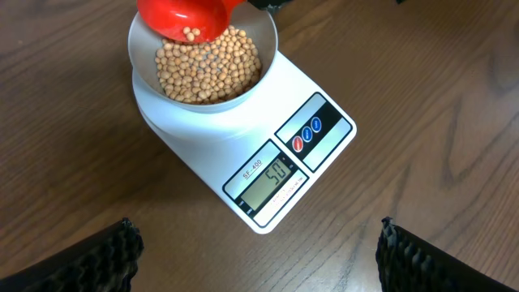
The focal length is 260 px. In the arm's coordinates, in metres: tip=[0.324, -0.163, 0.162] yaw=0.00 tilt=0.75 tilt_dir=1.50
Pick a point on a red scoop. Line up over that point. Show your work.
Red scoop: at (168, 15)
Going straight down, the gripper lands at: (248, 231)
Error right in the image ~ -0.068 m
Error up in the image ~ 0.158 m
Image right, in the arm's axes = (cos(yaw), sin(yaw)) = (cos(0.00), sin(0.00)) = (1.000, 0.000)
Image up, in the arm's axes = (-sin(yaw), cos(yaw)) = (0.000, 1.000)
Move = error right * image right + error up * image up = -0.068 * (1.000, 0.000) + 0.158 * (0.000, 1.000) = (-0.068, 0.158) m
Goal = tip + move = (0.324, -0.163) + (-0.068, 0.158) = (0.256, -0.005) m
Distance to move = sqrt((-0.068)**2 + 0.158**2) = 0.172 m
Already lined up (within 0.02 m)? 0.172 >= 0.02, so no
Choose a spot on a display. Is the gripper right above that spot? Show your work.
Display: at (271, 179)
Going straight down, the gripper lands at: (248, 231)
Error right in the image ~ 0.020 m
Error up in the image ~ 0.048 m
Image right, in the arm's axes = (cos(yaw), sin(yaw)) = (cos(0.00), sin(0.00)) = (1.000, 0.000)
Image up, in the arm's axes = (-sin(yaw), cos(yaw)) = (0.000, 1.000)
Move = error right * image right + error up * image up = 0.020 * (1.000, 0.000) + 0.048 * (0.000, 1.000) = (0.020, 0.048) m
Goal = tip + move = (0.324, -0.163) + (0.020, 0.048) = (0.344, -0.115) m
Distance to move = sqrt(0.020**2 + 0.048**2) = 0.052 m
Lined up (within 0.02 m)? 0.052 >= 0.02, so no
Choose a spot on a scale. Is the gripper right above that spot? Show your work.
Scale: at (258, 148)
Going straight down, the gripper lands at: (248, 231)
Error right in the image ~ 0.007 m
Error up in the image ~ 0.077 m
Image right, in the arm's axes = (cos(yaw), sin(yaw)) = (cos(0.00), sin(0.00)) = (1.000, 0.000)
Image up, in the arm's axes = (-sin(yaw), cos(yaw)) = (0.000, 1.000)
Move = error right * image right + error up * image up = 0.007 * (1.000, 0.000) + 0.077 * (0.000, 1.000) = (0.007, 0.077) m
Goal = tip + move = (0.324, -0.163) + (0.007, 0.077) = (0.331, -0.086) m
Distance to move = sqrt(0.007**2 + 0.077**2) = 0.077 m
Lined up (within 0.02 m)? 0.077 >= 0.02, so no
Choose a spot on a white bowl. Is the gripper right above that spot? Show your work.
White bowl: at (251, 19)
Going straight down, the gripper lands at: (248, 231)
Error right in the image ~ -0.004 m
Error up in the image ~ 0.187 m
Image right, in the arm's axes = (cos(yaw), sin(yaw)) = (cos(0.00), sin(0.00)) = (1.000, 0.000)
Image up, in the arm's axes = (-sin(yaw), cos(yaw)) = (0.000, 1.000)
Move = error right * image right + error up * image up = -0.004 * (1.000, 0.000) + 0.187 * (0.000, 1.000) = (-0.004, 0.187) m
Goal = tip + move = (0.324, -0.163) + (-0.004, 0.187) = (0.320, 0.024) m
Distance to move = sqrt((-0.004)**2 + 0.187**2) = 0.187 m
Lined up (within 0.02 m)? 0.187 >= 0.02, so no
